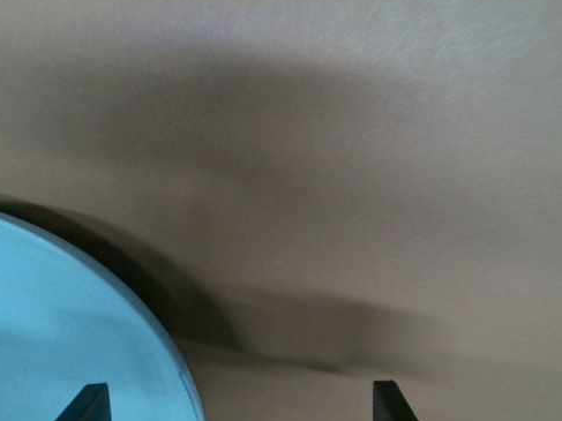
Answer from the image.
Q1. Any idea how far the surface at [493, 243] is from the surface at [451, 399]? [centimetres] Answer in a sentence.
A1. The surface at [493, 243] and the surface at [451, 399] sit about 6.9 centimetres from each other.

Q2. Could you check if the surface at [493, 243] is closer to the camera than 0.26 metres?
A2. Yes

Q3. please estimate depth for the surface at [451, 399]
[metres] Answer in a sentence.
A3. In this image, the depth of the surface at [451, 399] is roughly 0.180 metres.

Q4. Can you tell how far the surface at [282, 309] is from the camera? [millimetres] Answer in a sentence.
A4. The surface at [282, 309] sits 174 millimetres from the camera.

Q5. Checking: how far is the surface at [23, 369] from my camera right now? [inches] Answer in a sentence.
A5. The camera is separated from the surface at [23, 369] by 7.4 inches.

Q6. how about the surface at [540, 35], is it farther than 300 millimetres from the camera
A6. No

